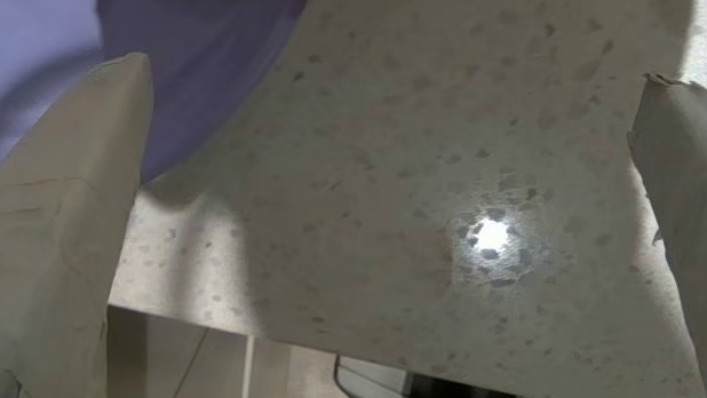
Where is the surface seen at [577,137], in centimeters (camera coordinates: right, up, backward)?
(5.2, 1.4, -17.2)

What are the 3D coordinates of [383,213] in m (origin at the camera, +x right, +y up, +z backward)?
(0.008, -0.003, -0.189)

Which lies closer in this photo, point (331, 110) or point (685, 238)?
point (685, 238)

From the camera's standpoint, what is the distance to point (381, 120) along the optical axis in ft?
0.578

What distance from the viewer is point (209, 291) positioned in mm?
203

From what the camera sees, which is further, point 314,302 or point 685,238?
point 314,302

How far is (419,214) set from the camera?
18.8 centimetres

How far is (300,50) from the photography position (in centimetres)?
17.0

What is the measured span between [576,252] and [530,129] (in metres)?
0.035

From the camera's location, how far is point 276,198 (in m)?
0.189

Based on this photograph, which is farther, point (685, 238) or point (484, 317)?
point (484, 317)

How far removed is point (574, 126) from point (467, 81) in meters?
0.027

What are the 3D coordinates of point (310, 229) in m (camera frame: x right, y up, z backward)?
(-0.011, -0.008, -0.193)

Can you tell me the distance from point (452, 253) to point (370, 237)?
0.070 ft

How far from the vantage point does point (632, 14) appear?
6.17 inches

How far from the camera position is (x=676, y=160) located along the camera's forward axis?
115mm

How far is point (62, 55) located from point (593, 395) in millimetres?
165

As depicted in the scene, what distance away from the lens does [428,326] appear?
203 mm

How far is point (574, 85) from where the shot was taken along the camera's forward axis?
0.544 ft

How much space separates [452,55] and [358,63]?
0.85 inches

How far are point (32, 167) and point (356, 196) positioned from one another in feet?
0.334
